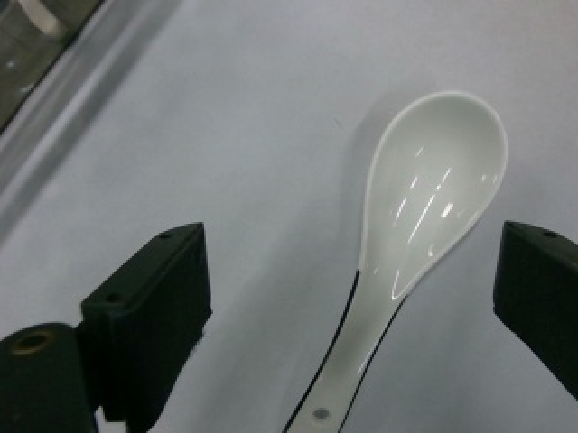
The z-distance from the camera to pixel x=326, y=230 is 5.7 inches.
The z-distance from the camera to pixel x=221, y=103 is 5.9 inches.
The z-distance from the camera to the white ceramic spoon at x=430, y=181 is 5.1 inches.
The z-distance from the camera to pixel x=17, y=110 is 6.0 inches.
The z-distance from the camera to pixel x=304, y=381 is 5.6 inches.
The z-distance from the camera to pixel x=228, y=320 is 5.7 inches.
